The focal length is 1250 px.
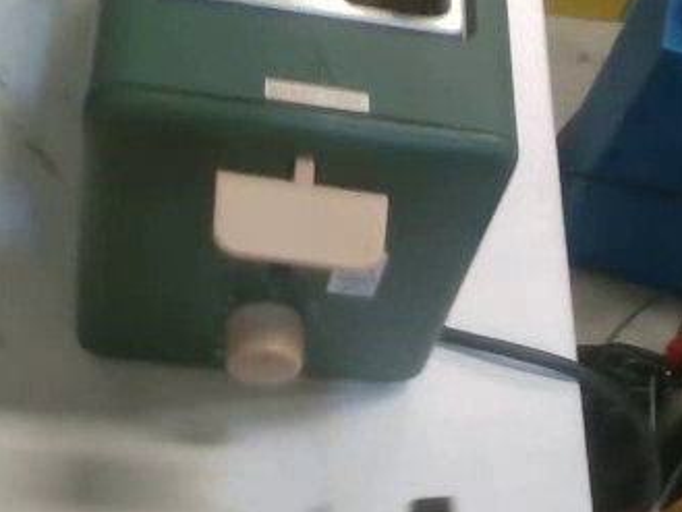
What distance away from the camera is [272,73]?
0.36m

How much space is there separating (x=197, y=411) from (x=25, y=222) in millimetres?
106

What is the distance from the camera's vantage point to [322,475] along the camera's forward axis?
47.1 centimetres

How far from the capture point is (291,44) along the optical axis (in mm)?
371

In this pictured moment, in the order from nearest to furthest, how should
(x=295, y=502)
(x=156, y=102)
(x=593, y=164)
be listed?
(x=156, y=102)
(x=295, y=502)
(x=593, y=164)

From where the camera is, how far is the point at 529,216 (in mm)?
558

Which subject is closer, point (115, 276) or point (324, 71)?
point (324, 71)

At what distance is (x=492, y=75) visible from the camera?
0.38 metres

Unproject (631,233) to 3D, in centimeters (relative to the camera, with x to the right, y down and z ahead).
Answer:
(26.8, -2.1, 116.0)

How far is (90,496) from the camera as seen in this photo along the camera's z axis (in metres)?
0.45

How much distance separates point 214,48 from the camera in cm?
36.4

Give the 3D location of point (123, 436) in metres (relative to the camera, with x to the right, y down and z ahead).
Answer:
(-0.081, 0.067, 0.464)

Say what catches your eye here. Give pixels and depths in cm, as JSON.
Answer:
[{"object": "round cream knob", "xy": [264, 345], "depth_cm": 43.0}]

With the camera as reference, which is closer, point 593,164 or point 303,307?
point 303,307

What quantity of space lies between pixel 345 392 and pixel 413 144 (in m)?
0.15

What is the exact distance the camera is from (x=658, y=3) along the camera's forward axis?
1051mm

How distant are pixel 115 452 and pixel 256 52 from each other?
17.1 centimetres

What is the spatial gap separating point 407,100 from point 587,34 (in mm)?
1089
